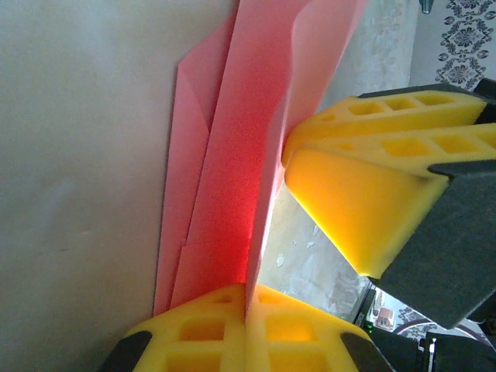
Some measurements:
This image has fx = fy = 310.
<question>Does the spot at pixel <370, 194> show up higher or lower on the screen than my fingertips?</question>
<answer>Higher.</answer>
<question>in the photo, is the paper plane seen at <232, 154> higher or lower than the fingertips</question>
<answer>Higher.</answer>
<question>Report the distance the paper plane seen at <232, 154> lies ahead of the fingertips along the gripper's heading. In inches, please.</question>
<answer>About 0.5 in.</answer>
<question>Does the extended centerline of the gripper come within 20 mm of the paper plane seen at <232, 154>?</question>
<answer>No.</answer>
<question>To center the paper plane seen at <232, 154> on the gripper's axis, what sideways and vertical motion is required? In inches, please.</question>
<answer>0.2 in to the left, 1.7 in up.</answer>
